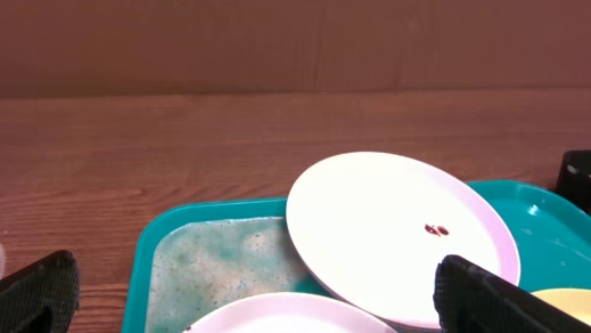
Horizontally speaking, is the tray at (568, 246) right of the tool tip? Yes.
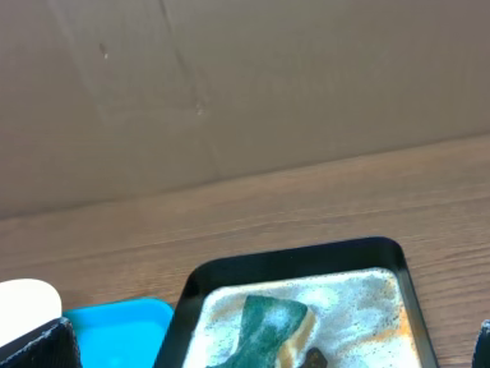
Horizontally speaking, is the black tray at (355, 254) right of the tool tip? Yes.
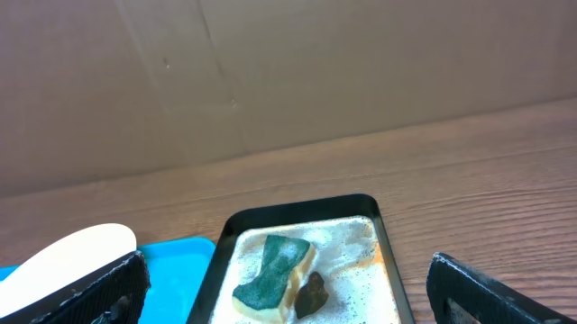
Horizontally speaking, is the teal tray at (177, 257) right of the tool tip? No.
